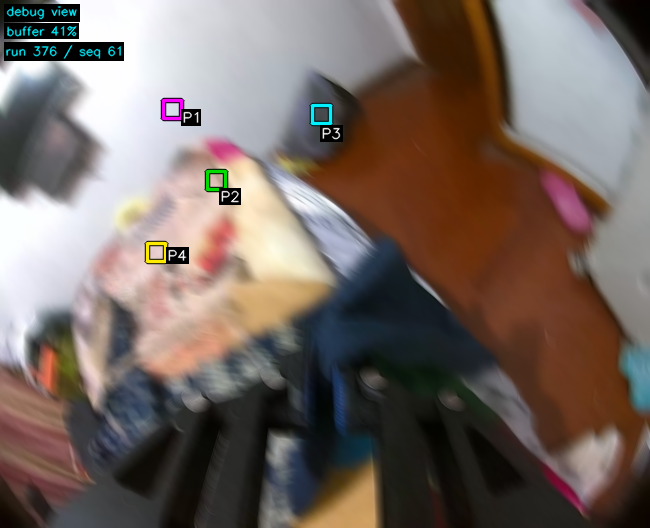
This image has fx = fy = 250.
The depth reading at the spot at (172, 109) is 92.7 centimetres.
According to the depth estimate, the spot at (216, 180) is 53.5 centimetres from the camera.
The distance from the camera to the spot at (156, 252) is 52.5 centimetres.
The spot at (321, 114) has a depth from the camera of 104.5 centimetres.
